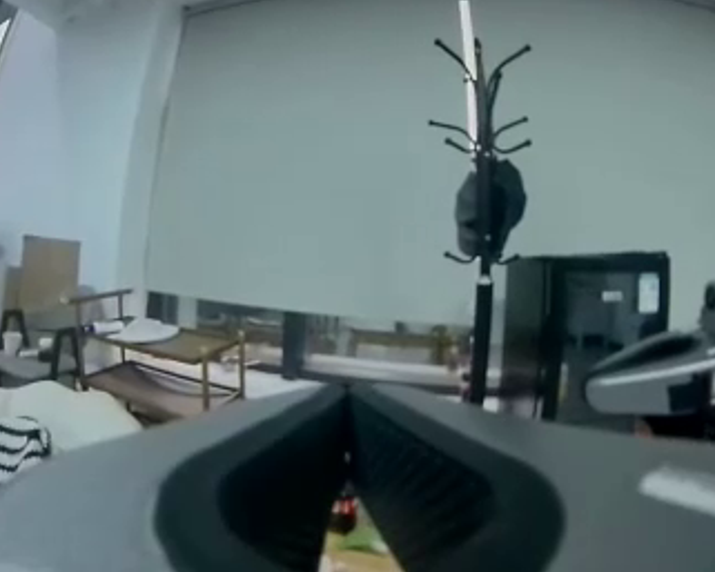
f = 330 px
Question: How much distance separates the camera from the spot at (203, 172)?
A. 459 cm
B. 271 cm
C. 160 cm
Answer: C. 160 cm

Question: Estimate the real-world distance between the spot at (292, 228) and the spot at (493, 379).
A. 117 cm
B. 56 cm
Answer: A. 117 cm

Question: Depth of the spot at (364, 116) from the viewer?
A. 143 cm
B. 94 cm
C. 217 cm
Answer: A. 143 cm

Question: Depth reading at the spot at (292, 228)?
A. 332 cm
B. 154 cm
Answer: B. 154 cm

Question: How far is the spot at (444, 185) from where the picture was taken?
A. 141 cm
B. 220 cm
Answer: A. 141 cm

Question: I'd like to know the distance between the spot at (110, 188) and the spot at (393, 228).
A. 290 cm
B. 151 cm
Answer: B. 151 cm

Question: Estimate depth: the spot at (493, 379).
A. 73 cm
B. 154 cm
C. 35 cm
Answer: B. 154 cm

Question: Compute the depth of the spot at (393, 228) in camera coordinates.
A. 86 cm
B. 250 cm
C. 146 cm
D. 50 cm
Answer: C. 146 cm

